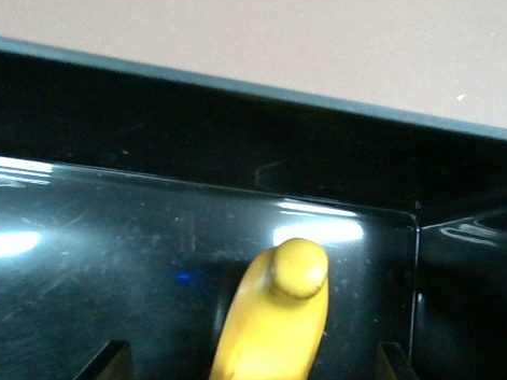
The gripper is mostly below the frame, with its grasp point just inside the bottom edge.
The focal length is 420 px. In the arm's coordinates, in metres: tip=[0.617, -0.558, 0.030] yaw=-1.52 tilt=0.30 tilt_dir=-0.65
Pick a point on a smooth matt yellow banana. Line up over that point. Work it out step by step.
Smooth matt yellow banana: at (262, 365)
Going straight down, the gripper lands at: (254, 371)
Offset right in the image ≈ 0.001 m
Offset up in the image ≈ 0.005 m
Image right, in the arm's axes = (cos(yaw), sin(yaw)) = (cos(-1.52), sin(-1.52)) = (0.051, -0.999)
Image up, in the arm's axes = (-sin(yaw), cos(yaw)) = (0.999, 0.051)
Move = offset right * image right + offset up * image up = 0.001 * (0.051, -0.999) + 0.005 * (0.999, 0.051) = (0.005, -0.001) m
Goal = tip + move = (0.617, -0.558) + (0.005, -0.001) = (0.622, -0.559) m
Length of the move = sqrt(0.005^2 + (-0.001)^2) = 0.005 m
Lined up already (within 0.02 m)? 0.005 < 0.02, so yes
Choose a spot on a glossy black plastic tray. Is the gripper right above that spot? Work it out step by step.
Glossy black plastic tray: at (493, 263)
Going straight down, the gripper lands at: (254, 371)
Offset right in the image ≈ 0.096 m
Offset up in the image ≈ 0.040 m
Image right, in the arm's axes = (cos(yaw), sin(yaw)) = (cos(-1.52), sin(-1.52)) = (0.051, -0.999)
Image up, in the arm's axes = (-sin(yaw), cos(yaw)) = (0.999, 0.051)
Move = offset right * image right + offset up * image up = 0.096 * (0.051, -0.999) + 0.040 * (0.999, 0.051) = (0.045, -0.094) m
Goal = tip + move = (0.617, -0.558) + (0.045, -0.094) = (0.662, -0.652) m
Length of the move = sqrt(0.045^2 + (-0.094)^2) = 0.104 m
Lined up (within 0.02 m)? 0.104 >= 0.02, so no
